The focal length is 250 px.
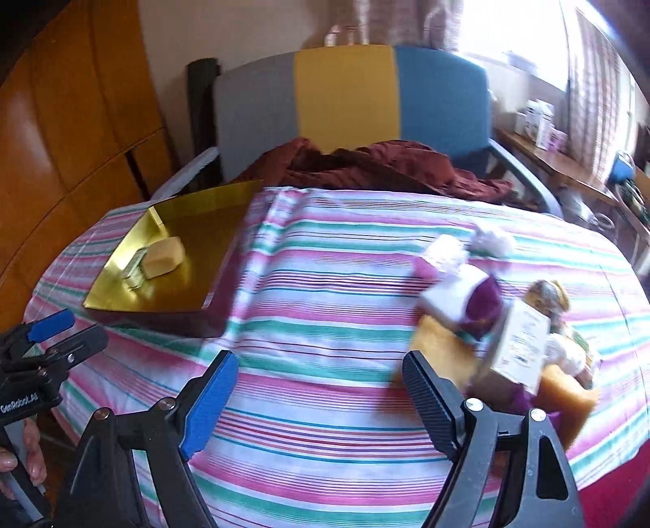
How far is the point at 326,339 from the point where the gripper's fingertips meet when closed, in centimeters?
12.1

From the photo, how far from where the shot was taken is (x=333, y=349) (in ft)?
0.788

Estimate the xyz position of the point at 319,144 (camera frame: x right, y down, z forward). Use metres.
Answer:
(0.003, -0.531, 0.847)

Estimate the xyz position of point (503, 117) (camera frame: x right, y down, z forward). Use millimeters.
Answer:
(932, -838, 786)

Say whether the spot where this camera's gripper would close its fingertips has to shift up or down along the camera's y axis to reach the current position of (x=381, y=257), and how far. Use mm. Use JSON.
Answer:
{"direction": "up", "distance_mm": 71}

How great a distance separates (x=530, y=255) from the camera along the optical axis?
0.297m

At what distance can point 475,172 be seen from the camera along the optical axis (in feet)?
2.522

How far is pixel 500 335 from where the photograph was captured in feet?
0.598

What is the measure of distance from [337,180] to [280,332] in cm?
38.6

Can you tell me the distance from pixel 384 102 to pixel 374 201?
1.950 feet

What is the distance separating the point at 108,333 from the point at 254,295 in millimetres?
263

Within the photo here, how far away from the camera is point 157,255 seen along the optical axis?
1.073 ft

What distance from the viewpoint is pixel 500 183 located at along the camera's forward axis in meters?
0.487

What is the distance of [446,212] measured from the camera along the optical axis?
38.1 centimetres

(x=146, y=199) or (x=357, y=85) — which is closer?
(x=357, y=85)

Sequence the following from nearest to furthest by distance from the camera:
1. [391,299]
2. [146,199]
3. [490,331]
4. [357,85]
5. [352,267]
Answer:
[490,331], [391,299], [352,267], [357,85], [146,199]

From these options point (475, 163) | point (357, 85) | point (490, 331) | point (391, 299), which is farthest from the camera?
point (475, 163)

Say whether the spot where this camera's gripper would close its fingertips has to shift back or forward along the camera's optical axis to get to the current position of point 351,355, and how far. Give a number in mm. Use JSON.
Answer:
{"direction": "forward", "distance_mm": 105}

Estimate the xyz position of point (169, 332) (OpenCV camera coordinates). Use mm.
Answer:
(-186, 60, 266)

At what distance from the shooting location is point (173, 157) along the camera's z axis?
1.186m

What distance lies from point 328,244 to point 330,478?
284 millimetres

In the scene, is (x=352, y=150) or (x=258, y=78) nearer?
(x=352, y=150)

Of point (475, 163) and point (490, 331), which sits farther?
point (475, 163)

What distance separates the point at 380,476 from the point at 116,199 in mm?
1360

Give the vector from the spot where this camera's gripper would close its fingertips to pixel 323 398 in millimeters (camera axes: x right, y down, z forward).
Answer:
(3, 66, 78)

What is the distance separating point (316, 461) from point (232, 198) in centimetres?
43.5

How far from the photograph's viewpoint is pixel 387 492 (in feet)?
0.468
